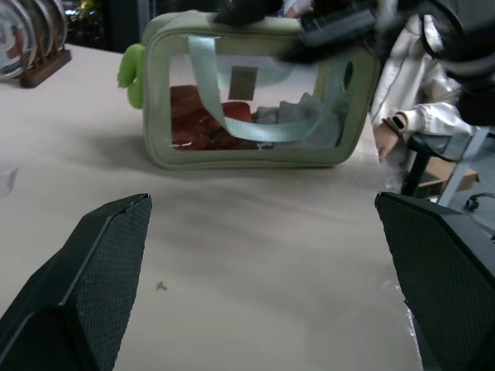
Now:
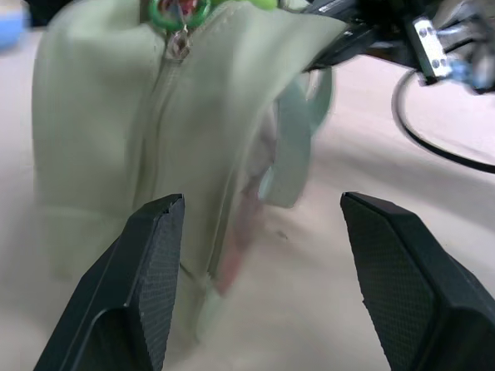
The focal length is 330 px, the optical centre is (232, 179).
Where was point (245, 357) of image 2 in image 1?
out of view
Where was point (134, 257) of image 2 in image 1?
on the gripper
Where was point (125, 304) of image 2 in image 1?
on the gripper
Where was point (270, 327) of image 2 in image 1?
out of view
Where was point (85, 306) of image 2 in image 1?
on the gripper
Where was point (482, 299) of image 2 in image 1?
on the gripper
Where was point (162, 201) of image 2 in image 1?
on the gripper
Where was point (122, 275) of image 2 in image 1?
on the gripper
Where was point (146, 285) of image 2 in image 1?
on the gripper
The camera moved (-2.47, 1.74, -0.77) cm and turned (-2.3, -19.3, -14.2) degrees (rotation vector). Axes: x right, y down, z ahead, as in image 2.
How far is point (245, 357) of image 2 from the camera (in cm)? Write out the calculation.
Match in image 1: out of view, so can't triangulate
Depth ~ 17.6 cm
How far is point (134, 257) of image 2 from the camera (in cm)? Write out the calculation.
Match in image 1: it moves with the camera, so can't triangulate
Depth ~ 6.7 cm
